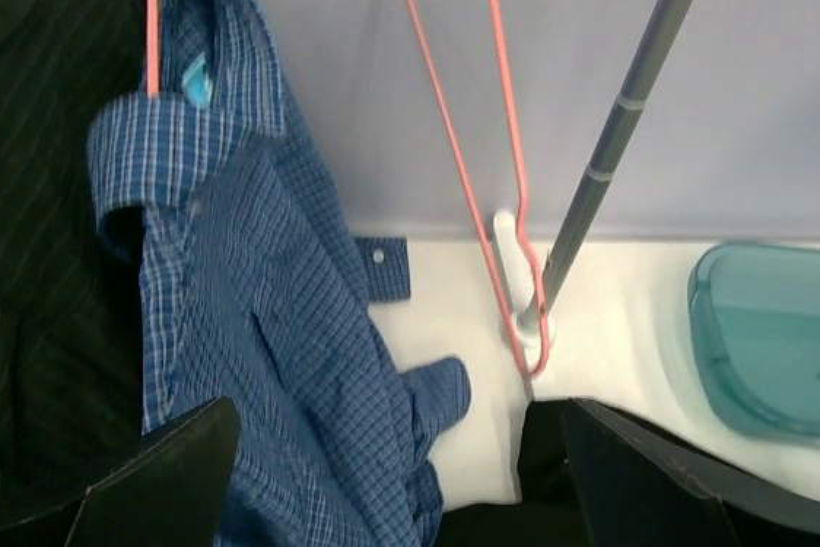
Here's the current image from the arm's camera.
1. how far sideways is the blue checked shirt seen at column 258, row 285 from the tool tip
Estimate: 0.106 meters to the left.
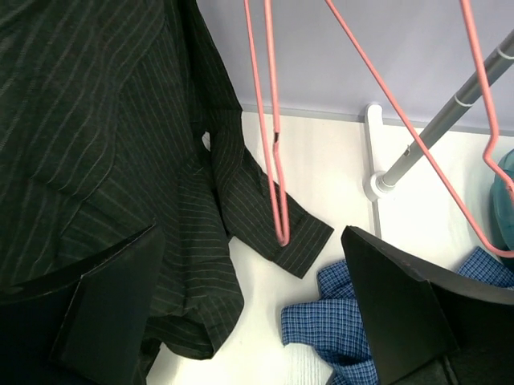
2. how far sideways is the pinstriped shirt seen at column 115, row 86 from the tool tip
Estimate: 0.122 meters to the left.
